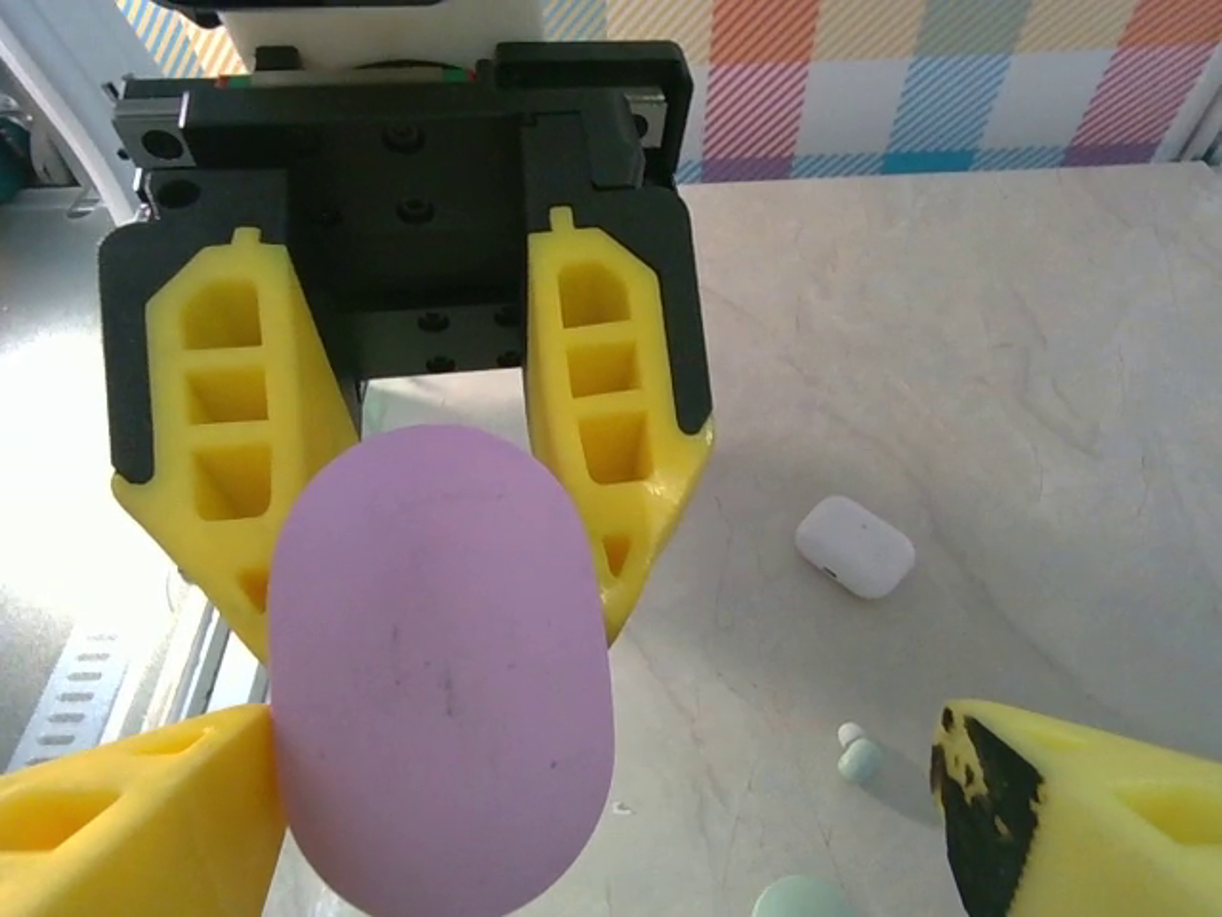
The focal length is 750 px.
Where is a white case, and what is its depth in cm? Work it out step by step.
Position in the image: (856, 543)
Endpoints: (807, 512), (900, 580)
Apparent span = sqrt((900 - 807)^2 + (580 - 512)^2) = 115 px
Actual span: about 5.9 cm
Distance = focal length * actual span / apparent span = 750 * 5.9 / 115 = 38.5 cm
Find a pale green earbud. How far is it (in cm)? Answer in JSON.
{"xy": [858, 753], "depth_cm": 34.2}
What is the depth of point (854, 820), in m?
0.336
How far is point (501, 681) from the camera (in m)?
0.085
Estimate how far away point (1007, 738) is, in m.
0.078
